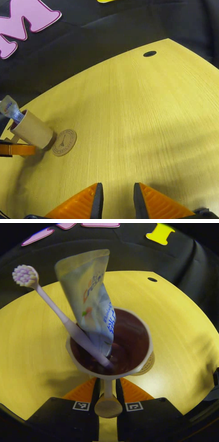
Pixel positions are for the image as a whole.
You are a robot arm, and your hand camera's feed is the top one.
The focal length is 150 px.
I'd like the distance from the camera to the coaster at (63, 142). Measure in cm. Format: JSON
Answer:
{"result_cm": 36.8}
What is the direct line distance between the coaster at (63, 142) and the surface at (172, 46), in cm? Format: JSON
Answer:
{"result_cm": 56.2}
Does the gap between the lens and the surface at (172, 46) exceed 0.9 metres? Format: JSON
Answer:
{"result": false}
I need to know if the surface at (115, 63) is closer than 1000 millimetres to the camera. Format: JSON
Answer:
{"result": true}
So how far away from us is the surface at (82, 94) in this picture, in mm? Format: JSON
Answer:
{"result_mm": 524}
